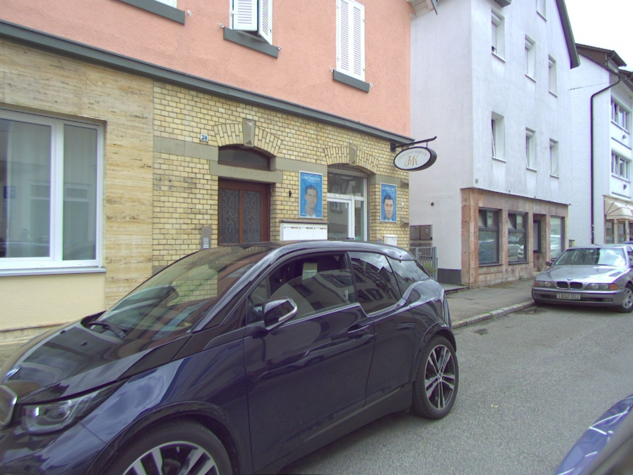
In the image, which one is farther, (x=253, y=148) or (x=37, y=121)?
(x=253, y=148)

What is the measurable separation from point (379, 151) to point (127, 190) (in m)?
5.74

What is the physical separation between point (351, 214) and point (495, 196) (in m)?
5.32

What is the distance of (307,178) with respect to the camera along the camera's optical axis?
768 cm

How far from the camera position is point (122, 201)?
535 cm

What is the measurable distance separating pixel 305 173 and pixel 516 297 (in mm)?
6501

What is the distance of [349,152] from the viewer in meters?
8.46

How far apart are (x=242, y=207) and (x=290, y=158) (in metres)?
1.33

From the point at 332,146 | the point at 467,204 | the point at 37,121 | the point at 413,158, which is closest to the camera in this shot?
the point at 37,121

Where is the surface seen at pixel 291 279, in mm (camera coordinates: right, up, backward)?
(-294, -460, -4443)

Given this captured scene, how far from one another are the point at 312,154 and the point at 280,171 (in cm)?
87

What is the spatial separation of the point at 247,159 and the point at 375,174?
9.80 ft

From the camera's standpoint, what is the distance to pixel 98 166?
5.26m

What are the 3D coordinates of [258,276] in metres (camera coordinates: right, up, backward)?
(-0.61, -0.39, -4.02)

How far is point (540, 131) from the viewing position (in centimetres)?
1530

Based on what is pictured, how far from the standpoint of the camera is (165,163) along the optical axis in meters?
5.78

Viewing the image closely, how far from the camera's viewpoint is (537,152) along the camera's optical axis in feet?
50.1

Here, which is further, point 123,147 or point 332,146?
point 332,146

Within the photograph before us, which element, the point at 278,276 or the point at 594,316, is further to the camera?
the point at 594,316

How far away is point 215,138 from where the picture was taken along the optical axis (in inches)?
249

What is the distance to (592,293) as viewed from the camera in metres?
8.82

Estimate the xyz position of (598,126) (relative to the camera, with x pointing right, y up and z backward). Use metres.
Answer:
(14.46, 5.54, -21.38)

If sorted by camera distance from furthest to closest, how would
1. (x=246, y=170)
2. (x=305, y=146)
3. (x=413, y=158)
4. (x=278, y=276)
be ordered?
(x=413, y=158) > (x=305, y=146) > (x=246, y=170) > (x=278, y=276)
